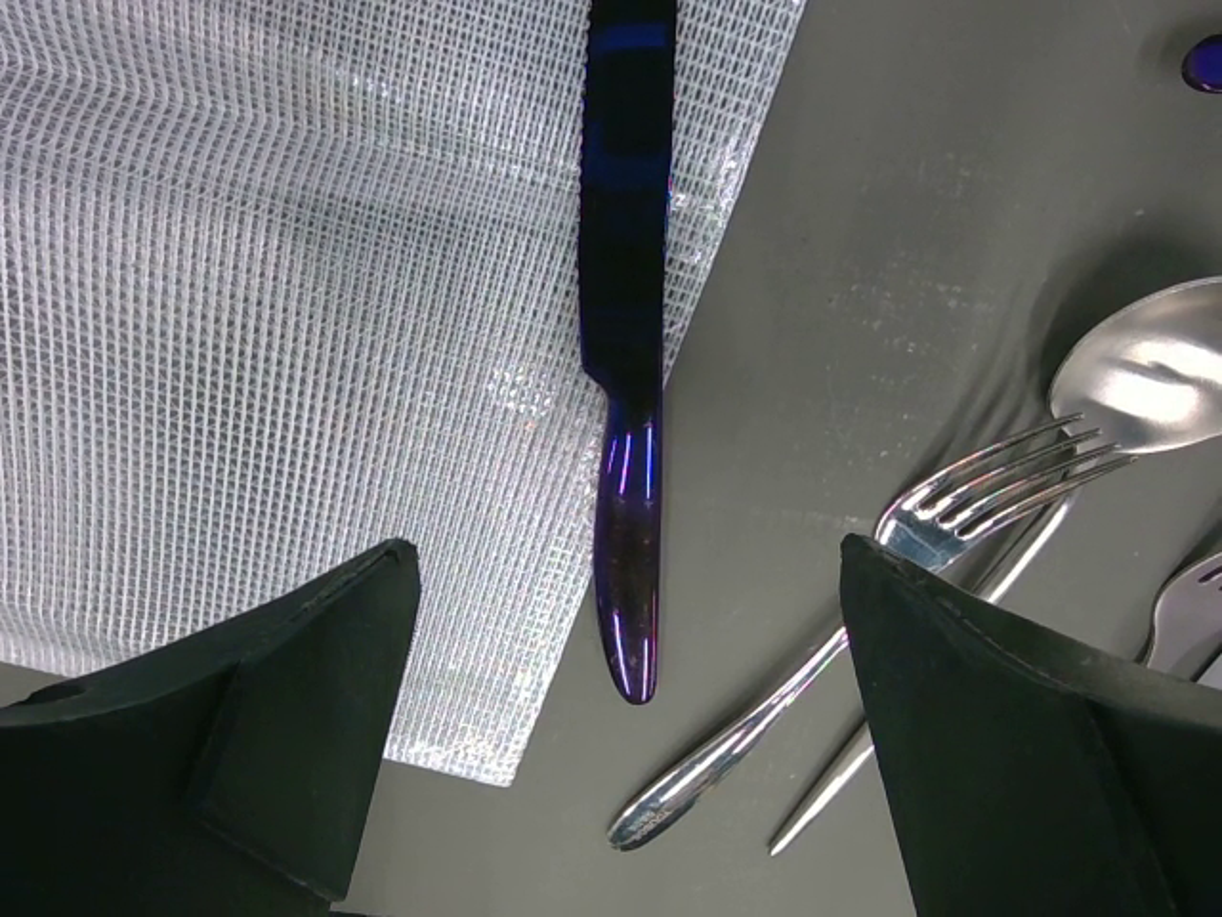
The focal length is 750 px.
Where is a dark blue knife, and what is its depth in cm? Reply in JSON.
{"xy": [631, 65], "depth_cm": 14.7}
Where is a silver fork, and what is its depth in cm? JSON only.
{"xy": [978, 495], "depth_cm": 19.1}
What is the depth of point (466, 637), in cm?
21.1
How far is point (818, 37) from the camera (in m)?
0.148
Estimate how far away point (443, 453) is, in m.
0.187
